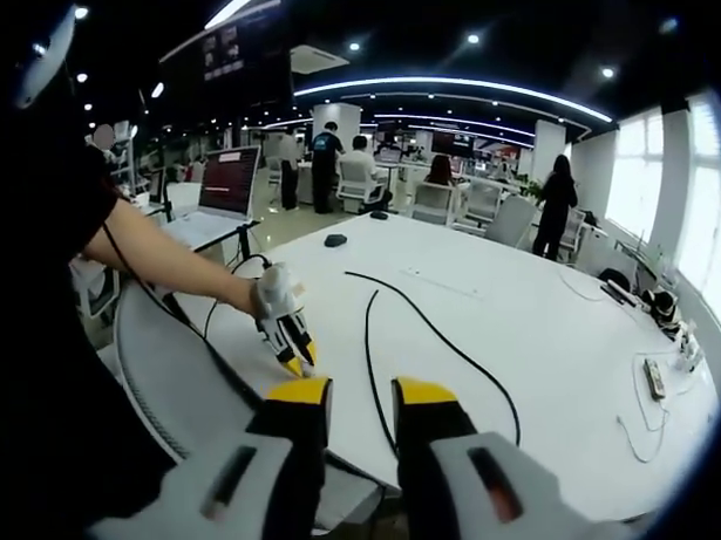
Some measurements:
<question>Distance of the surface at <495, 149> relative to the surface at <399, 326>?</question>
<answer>6365 millimetres.</answer>
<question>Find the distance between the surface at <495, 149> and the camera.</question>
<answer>5001 millimetres.</answer>
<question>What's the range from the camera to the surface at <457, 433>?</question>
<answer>60 millimetres.</answer>
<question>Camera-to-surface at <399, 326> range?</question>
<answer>555 millimetres.</answer>
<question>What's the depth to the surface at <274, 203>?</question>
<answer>4517 millimetres.</answer>
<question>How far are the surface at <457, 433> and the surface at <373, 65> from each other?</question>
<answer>4625 millimetres.</answer>
